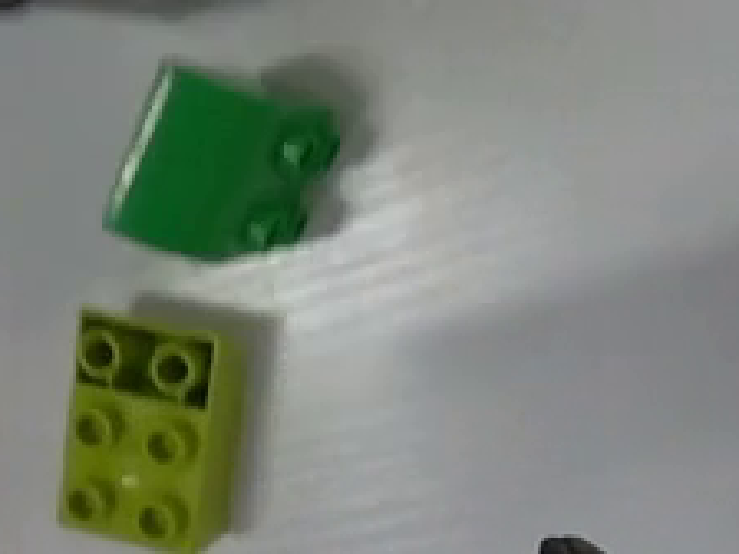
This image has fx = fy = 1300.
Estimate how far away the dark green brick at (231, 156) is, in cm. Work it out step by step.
Physical size ≈ 3.2 cm
Edges: (197, 260), (255, 84)
Size in pixels = √((255 - 197)² + (260 - 84)²) = 185 px
Depth = focal length · physical size / size in pixels = 1300 · 3.2 / 185 = 22.5 cm
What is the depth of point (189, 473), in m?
0.261
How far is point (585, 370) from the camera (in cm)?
25.0
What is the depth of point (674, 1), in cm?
23.3
